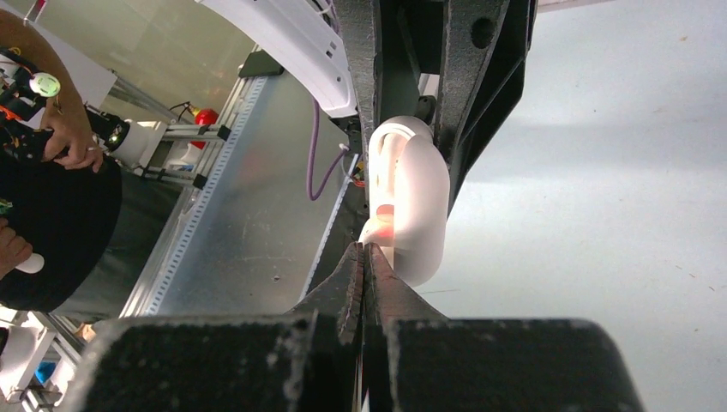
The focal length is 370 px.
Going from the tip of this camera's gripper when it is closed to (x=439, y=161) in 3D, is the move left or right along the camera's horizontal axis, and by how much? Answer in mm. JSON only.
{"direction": "right", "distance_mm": 27}

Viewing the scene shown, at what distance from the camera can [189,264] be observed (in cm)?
71.7

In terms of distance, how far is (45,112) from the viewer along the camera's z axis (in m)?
0.62

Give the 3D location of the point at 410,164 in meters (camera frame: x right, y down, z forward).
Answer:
(0.015, -0.015, 0.131)

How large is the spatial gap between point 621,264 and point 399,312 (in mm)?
369

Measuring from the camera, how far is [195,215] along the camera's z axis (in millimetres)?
768

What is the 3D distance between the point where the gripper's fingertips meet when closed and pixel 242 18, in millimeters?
279

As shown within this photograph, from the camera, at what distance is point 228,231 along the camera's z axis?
2.281 ft

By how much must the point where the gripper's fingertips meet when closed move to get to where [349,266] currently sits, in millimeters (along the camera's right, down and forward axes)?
(-5, 1, -37)

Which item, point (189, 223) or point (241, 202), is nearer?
point (241, 202)

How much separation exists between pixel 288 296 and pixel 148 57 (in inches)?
74.02

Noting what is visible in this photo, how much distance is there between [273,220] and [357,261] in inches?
21.56

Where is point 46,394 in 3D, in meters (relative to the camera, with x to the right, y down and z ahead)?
(-0.675, 0.394, 0.772)

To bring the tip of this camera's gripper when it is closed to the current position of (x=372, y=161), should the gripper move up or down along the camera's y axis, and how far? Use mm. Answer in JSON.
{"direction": "up", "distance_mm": 36}

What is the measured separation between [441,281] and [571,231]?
15.2cm

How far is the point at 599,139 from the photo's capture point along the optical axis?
41.3 cm

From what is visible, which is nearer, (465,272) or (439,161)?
(439,161)

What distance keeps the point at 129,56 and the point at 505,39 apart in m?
2.22

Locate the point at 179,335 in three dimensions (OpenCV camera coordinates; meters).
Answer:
(-0.017, 0.012, 0.033)

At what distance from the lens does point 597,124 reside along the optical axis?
42.1cm

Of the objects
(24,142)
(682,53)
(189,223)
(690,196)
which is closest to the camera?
(690,196)

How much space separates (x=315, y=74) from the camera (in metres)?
0.38

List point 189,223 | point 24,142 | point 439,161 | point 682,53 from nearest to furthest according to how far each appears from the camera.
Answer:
point 439,161 → point 682,53 → point 24,142 → point 189,223

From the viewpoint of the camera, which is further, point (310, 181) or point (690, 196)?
point (310, 181)

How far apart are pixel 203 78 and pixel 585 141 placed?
2.04 m

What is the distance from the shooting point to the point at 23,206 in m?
0.67

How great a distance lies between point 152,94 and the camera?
1.98 m
